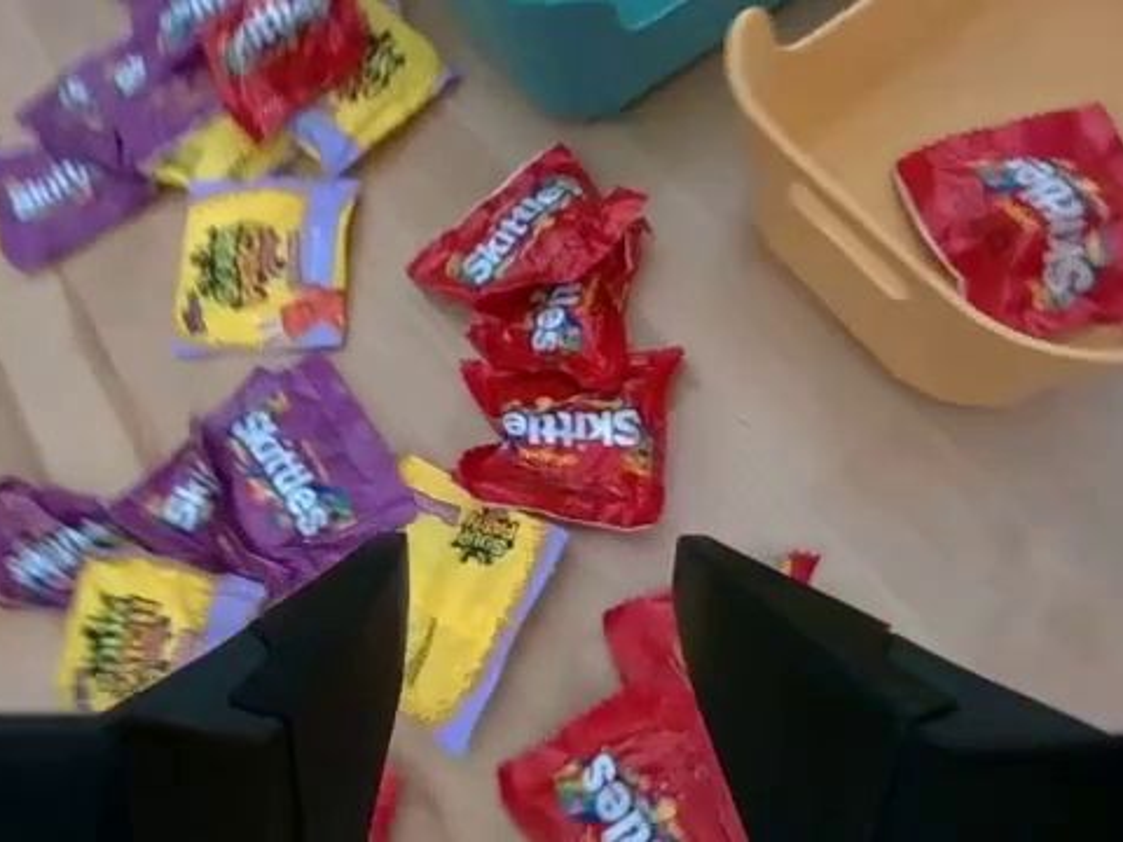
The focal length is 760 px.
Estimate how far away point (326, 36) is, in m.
0.324
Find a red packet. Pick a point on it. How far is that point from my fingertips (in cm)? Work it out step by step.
Where the fingertips would meet: at (542, 556), depth ≈ 10.9 cm
Red packet: at (1046, 209), depth ≈ 24.1 cm
Forward = object depth - fingertip depth = 24.1 - 10.9 = 13.2 cm
Right of the fingertips ≈ 17.5 cm
Down from the fingertips ≈ -8.9 cm
Distance = √(forward² + right² + down²) = √(13.2² + 17.5² + (-8.9)²) = 23.7 cm
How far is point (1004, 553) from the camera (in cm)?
23.2
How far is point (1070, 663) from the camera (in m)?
0.219
